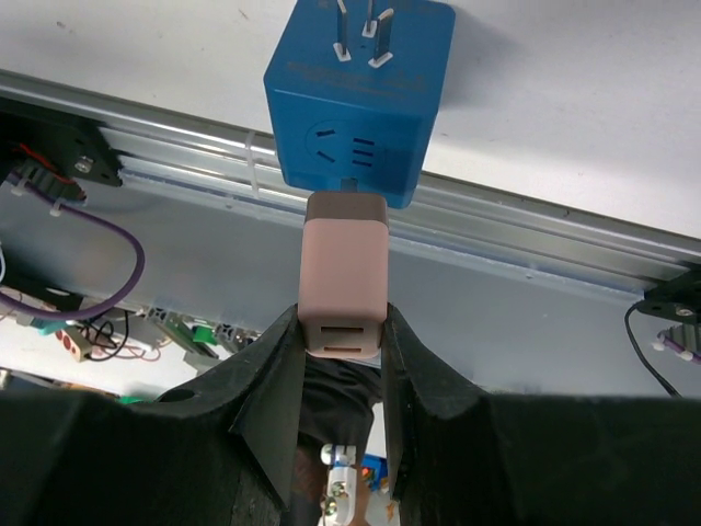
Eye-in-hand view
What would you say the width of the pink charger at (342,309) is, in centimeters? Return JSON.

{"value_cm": 2.6}

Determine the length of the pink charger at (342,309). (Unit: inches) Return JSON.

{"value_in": 2.2}

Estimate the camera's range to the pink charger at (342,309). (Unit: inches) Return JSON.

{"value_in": 5.0}

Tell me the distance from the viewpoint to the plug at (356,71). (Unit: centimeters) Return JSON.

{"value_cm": 14.5}

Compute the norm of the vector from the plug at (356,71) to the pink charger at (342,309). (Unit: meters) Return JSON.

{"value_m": 0.081}

